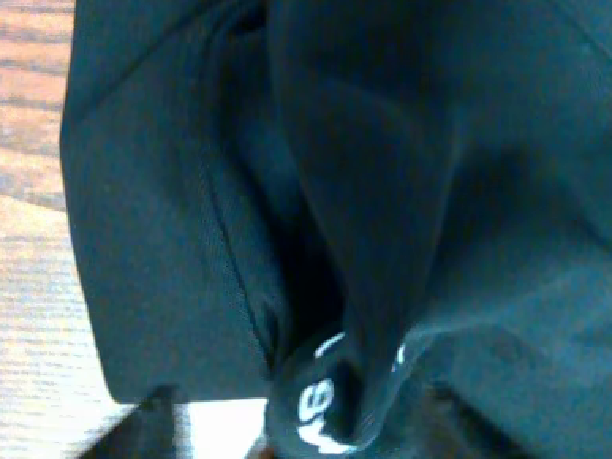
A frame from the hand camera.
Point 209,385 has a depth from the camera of 0.18 metres.
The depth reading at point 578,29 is 0.16 metres.
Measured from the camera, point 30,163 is 0.17 metres away.
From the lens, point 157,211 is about 0.16 metres away.
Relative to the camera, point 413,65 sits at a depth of 0.16 metres.
